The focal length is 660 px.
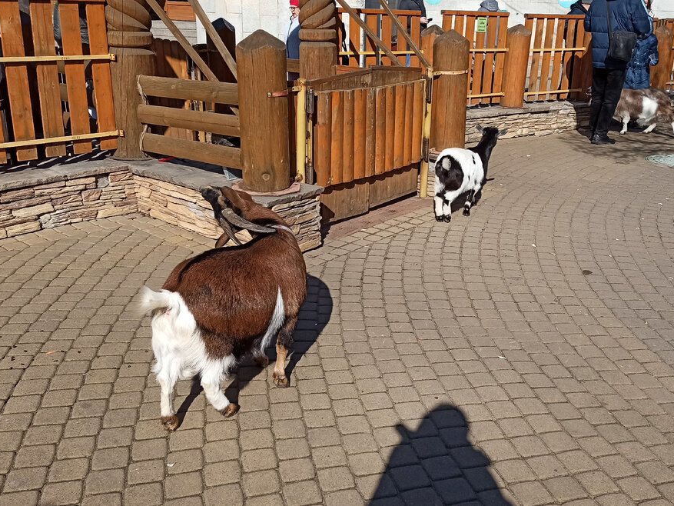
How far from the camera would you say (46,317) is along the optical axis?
5036 mm

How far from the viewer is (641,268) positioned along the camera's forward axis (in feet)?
20.7

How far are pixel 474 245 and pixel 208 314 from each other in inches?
159

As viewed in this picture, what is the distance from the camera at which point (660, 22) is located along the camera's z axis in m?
13.9

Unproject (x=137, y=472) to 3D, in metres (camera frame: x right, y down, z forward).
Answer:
(-1.02, 1.13, 3.47)

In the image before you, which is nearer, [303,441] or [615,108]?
[303,441]

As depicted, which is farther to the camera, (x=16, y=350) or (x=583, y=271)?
(x=583, y=271)

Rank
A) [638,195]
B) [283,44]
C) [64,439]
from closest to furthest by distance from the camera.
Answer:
[64,439], [283,44], [638,195]

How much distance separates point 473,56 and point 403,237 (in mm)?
5642

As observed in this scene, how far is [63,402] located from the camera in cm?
403

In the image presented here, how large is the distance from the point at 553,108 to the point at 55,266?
956cm

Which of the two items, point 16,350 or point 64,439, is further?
point 16,350

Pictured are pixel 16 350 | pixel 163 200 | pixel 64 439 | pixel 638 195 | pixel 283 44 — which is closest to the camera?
pixel 64 439

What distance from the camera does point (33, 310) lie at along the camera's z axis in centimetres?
514

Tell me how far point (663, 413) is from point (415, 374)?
1.58 meters

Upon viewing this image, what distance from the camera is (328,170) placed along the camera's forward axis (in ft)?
22.3

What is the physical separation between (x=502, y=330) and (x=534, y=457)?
156 cm

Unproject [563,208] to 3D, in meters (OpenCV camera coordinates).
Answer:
(2.83, -0.55, 8.10)

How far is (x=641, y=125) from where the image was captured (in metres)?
12.7

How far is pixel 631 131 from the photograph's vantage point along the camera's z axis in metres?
13.1

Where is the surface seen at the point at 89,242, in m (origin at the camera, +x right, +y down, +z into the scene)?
(-2.38, -0.10, 6.55)

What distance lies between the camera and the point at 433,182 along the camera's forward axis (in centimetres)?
857

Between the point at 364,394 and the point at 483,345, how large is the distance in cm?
113
